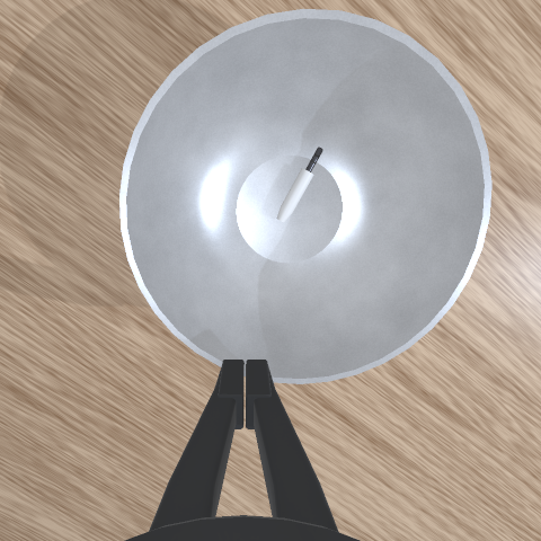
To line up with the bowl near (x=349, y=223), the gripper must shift right.
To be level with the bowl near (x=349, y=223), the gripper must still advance 6 centimetres.
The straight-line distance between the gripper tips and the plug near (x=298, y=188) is 10 centimetres.
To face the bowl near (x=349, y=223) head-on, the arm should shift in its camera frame up.
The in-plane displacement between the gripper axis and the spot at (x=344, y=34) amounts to 4 centimetres to the right and 14 centimetres up.
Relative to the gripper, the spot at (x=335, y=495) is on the right.
